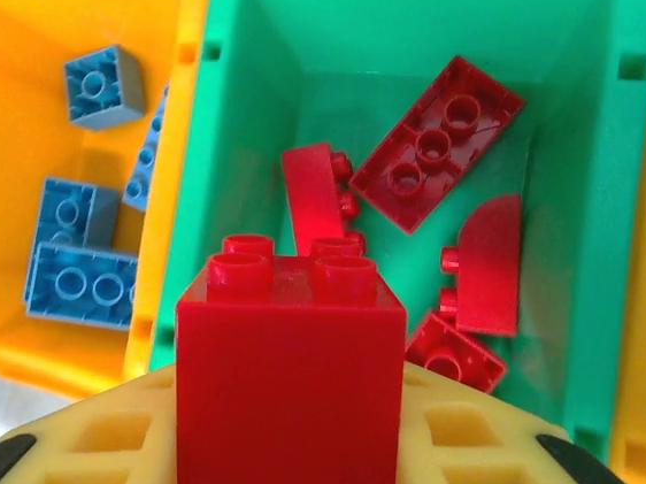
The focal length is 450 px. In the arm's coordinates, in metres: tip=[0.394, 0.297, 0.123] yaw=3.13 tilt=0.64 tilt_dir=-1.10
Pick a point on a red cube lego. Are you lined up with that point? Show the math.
Red cube lego: pixel (289, 382)
Spot straight below the gripper: (324, 354)
Offset right in the image ≈ 0.012 m (measured in the arm's xy plane; from this camera angle, the point appears left of the landing spot)
Offset up in the image ≈ 0.010 m (measured in the arm's xy plane; from this camera angle, the point appears below the landing spot)
Image right, in the arm's axes = (cos(yaw), sin(yaw)) = (cos(3.13), sin(3.13)) = (-1.000, 0.012)
Image up, in the arm's axes = (-sin(yaw), cos(yaw)) = (-0.012, -1.000)
Move = offset right × image right + offset up × image up = 0.012 × (-1.000, 0.012) + 0.010 × (-0.012, -1.000) = (-0.012, -0.010) m
Target = tip + move = (0.394, 0.297) + (-0.012, -0.010) = (0.382, 0.287) m
Distance to move = √((-0.012)² + (-0.010)²) = 0.016 m
Lined up (within 0.02 m)? 0.016 < 0.02, so yes
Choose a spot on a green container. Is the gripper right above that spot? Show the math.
Green container: pixel (261, 73)
Spot straight below the gripper: (324, 354)
Offset right in the image ≈ -0.027 m
Offset up in the image ≈ 0.093 m
Image right, in the arm's axes = (cos(yaw), sin(yaw)) = (cos(3.13), sin(3.13)) = (-1.000, 0.012)
Image up, in the arm's axes = (-sin(yaw), cos(yaw)) = (-0.012, -1.000)
Move = offset right × image right + offset up × image up = -0.027 × (-1.000, 0.012) + 0.093 × (-0.012, -1.000) = (0.026, -0.093) m
Target = tip + move = (0.394, 0.297) + (0.026, -0.093) = (0.420, 0.204) m
Distance to move = √(0.026² + (-0.093)²) = 0.097 m
Lined up (within 0.02 m)? 0.097 ≥ 0.02, so no
